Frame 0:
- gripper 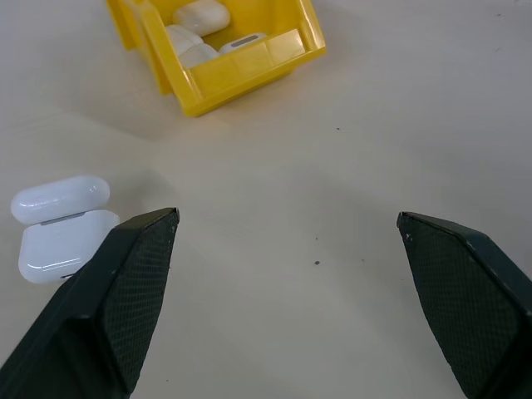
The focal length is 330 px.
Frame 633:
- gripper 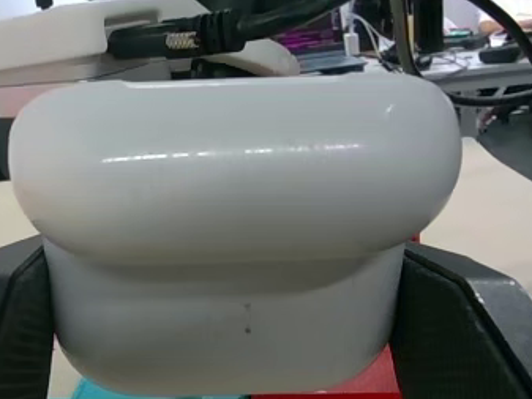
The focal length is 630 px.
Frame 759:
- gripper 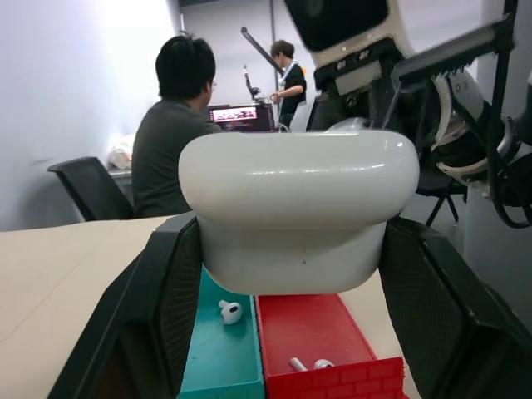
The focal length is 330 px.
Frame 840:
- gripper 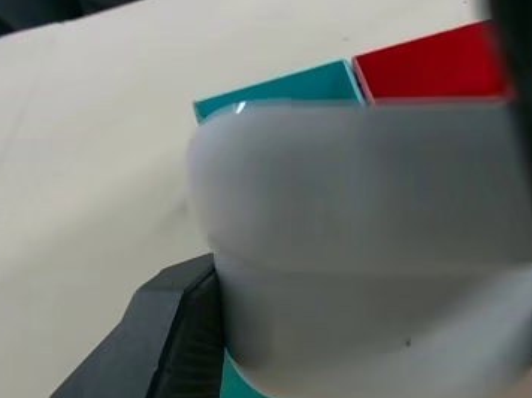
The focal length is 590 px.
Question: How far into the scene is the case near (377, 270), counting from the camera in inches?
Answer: 2.9 in.

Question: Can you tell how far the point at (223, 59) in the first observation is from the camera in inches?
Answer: 8.1 in.

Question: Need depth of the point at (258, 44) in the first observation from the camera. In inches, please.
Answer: 8.5 in.

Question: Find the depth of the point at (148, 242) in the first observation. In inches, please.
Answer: 3.0 in.

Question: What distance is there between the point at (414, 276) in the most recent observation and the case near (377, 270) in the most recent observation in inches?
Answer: 0.2 in.

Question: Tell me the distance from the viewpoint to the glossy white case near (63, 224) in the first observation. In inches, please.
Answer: 6.4 in.

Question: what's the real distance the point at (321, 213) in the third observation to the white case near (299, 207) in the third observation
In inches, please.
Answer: 0.2 in.

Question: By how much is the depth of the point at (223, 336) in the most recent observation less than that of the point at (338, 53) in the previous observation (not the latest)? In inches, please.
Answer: 2.5 in.

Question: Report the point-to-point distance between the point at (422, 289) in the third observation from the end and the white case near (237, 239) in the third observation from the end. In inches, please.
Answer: 1.1 in.

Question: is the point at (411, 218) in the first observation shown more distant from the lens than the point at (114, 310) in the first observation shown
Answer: Yes.

